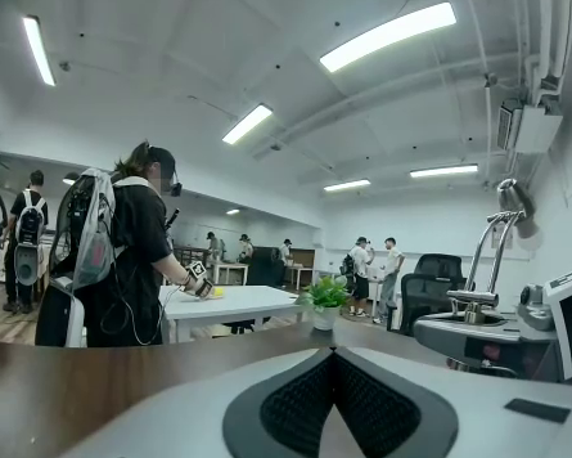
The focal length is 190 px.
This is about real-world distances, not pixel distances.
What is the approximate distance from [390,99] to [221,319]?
10.027 ft

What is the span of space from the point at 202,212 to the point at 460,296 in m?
6.165

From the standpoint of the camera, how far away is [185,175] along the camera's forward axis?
3711 mm

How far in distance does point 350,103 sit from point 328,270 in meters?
4.006

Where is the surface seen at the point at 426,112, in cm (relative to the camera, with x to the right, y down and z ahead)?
(197.5, -184.5, 226.2)

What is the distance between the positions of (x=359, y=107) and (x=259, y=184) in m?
2.823

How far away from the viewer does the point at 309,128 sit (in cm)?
327.3

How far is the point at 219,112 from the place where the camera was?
3.304 m

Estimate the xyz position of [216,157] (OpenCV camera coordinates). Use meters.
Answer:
(-1.473, -1.501, 4.067)

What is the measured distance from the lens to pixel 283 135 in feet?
11.731

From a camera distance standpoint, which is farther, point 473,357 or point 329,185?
point 329,185

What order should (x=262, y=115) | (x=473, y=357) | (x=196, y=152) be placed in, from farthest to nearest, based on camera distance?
(x=196, y=152) > (x=262, y=115) > (x=473, y=357)

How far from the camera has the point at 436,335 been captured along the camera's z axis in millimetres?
125

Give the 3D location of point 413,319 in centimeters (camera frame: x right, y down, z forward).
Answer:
(83.6, 59.9, 102.1)

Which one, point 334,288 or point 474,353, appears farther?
point 334,288

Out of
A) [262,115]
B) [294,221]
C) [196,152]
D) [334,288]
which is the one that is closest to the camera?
[334,288]

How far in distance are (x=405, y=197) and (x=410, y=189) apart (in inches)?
9.08

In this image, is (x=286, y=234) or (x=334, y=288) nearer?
(x=334, y=288)

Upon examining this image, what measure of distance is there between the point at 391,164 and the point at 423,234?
174.3cm

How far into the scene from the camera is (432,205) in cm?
362.7

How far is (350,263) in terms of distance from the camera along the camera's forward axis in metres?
3.537

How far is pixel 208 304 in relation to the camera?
35.57 inches

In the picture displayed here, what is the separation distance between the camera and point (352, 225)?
195.50 inches
